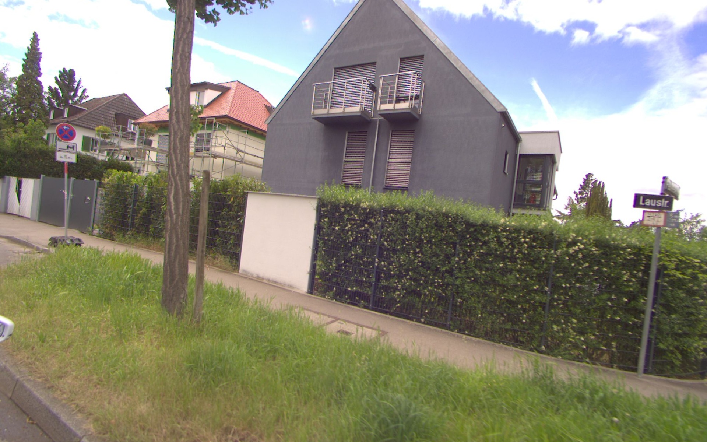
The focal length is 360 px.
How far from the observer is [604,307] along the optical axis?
16.8 feet

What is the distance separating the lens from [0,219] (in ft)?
43.3

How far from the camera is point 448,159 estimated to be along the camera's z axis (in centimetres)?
1324

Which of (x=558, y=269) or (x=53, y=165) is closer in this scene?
(x=558, y=269)

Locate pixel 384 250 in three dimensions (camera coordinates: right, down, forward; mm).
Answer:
(503, 323, 6198)

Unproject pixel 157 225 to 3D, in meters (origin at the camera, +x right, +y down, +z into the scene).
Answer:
(-5.26, -0.13, 9.68)

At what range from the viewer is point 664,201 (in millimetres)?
4807

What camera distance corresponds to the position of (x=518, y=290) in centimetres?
536

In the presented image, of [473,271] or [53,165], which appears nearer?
[473,271]

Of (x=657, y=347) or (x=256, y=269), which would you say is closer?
(x=657, y=347)

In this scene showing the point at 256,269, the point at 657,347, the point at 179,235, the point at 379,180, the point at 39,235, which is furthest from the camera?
the point at 379,180

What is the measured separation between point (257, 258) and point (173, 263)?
3.99 metres

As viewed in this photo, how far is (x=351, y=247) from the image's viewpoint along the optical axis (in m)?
6.55

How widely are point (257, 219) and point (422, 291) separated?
380cm

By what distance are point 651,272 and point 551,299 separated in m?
1.53

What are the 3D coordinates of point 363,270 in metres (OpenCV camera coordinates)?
(0.16, 0.70, 6.73)

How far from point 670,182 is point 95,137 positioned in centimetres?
3996

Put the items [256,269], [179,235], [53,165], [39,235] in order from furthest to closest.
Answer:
[53,165]
[39,235]
[256,269]
[179,235]

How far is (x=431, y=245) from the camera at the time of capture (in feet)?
18.9

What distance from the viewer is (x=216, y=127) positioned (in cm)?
2467

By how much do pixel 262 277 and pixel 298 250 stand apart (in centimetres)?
108

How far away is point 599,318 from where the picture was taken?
208 inches

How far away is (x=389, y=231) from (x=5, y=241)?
33.3 feet
